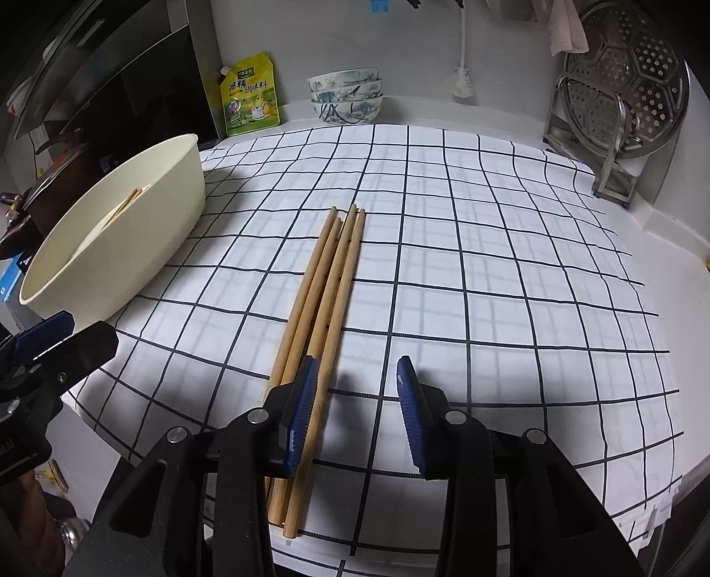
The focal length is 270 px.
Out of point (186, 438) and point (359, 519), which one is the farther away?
point (359, 519)
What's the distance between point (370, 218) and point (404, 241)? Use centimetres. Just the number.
4.0
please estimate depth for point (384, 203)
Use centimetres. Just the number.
23.9
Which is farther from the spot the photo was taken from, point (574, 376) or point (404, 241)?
point (404, 241)
